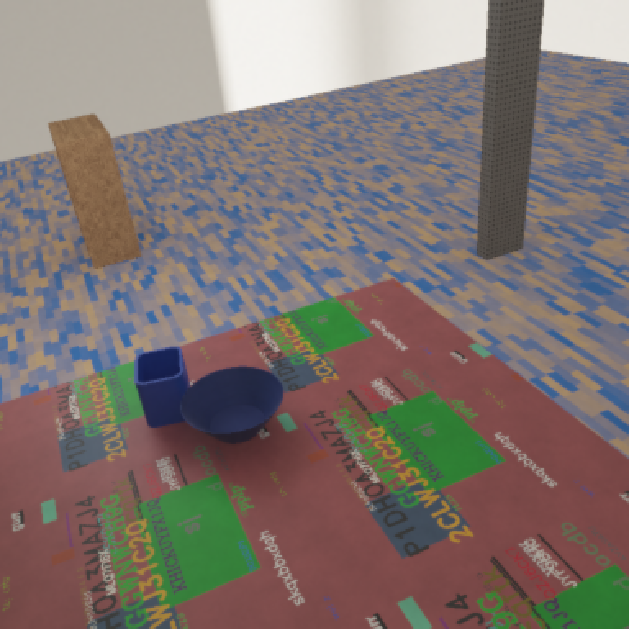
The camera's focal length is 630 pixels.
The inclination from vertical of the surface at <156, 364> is 0°.
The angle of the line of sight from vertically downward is 58°.
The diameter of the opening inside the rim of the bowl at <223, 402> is 15.7 cm.
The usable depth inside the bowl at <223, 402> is 5.0 cm.
